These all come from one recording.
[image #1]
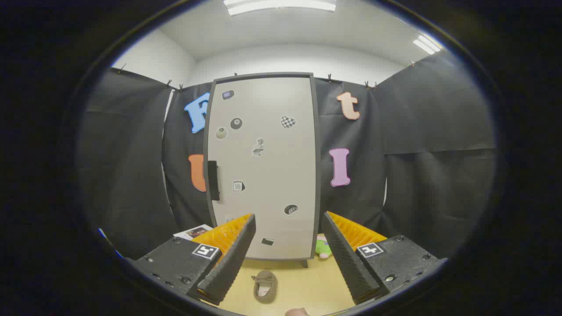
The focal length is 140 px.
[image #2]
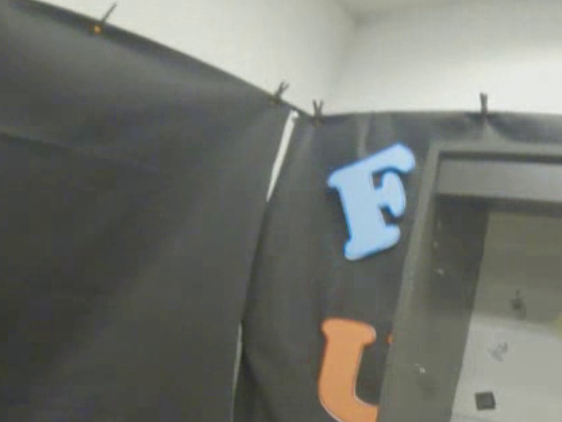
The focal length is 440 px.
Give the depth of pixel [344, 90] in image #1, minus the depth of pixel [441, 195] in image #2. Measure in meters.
0.365 m
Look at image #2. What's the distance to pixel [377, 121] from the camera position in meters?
1.413 m
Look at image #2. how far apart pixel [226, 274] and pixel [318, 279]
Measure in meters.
0.280 m
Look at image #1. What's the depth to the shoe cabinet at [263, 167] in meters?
0.448 m
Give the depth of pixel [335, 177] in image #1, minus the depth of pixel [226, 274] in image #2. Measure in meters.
-0.312 m
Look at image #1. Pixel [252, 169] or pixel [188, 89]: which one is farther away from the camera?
Pixel [188, 89]
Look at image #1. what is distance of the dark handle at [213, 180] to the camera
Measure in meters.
0.439 m
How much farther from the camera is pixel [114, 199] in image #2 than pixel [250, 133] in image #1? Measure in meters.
0.666 m
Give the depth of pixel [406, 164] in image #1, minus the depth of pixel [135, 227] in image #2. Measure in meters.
-0.354 m
